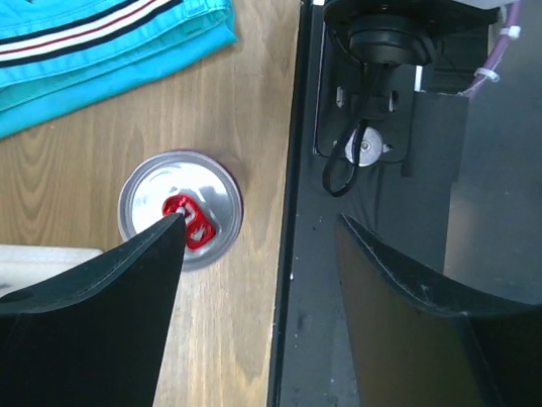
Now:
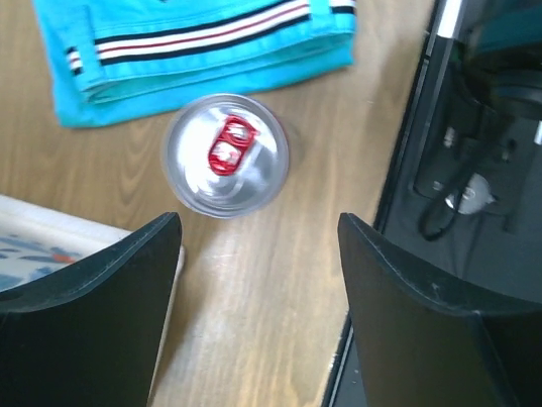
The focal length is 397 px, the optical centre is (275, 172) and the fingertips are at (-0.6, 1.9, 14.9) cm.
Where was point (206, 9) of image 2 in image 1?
[78, 5]
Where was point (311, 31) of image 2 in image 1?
[186, 13]
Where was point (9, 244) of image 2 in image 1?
out of view
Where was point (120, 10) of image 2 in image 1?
out of view
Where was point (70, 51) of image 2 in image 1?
out of view
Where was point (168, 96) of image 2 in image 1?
[56, 99]
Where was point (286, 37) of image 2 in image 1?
[164, 23]
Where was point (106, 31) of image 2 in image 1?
out of view
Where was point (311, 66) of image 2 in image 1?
[196, 48]
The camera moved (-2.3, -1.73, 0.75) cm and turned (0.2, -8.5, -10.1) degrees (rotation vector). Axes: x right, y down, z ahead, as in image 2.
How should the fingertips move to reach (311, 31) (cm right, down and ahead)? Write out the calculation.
Same point in image 1: (186, 13)
Lens distortion: small
Corrected for the turn = (186, 13) rotated by (-0.2, 8.5, 10.1) degrees = (274, 9)
Disparity in x = 274 - 311 = -37 px
Pixels from centre = 274 - 275 = -1 px
Depth = (focal length × move right - pixels from centre × move ahead) / disparity = (397 × (-2.3) - (-1) × 0.75) / (-37) = (-913.1 - (-0.75)) / (-37) = -912.35 / (-37) = 24.7 cm
Right of the camera = (x - centre x) × depth / focal length = (311 - 275) × 24.7 / 397 = 2.2 cm
Down from the camera = (y - centre y) × depth / focal length = (31 - 172) × 24.7 / 397 = -8.8 cm
From the fingertips = (right, down, depth) - fingertips = (2.2, -8.8, 24.7) - (-0.6, 1.9, 14.9) = (2.8, -10.7, 9.8) cm
Between the fingers? no
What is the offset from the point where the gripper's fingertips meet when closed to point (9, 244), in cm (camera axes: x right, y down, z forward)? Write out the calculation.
Same point in image 1: out of view, so can't triangulate
Estimated depth ≈ 25.2 cm
Right of the camera ≈ -17.1 cm
Down from the camera ≈ 4.7 cm
From the fingertips = (right, down, depth) - fingertips = (-17.1, 4.7, 25.2) - (-0.6, 1.9, 14.9) = (-16.5, 2.8, 10.3) cm
Between the fingers? no
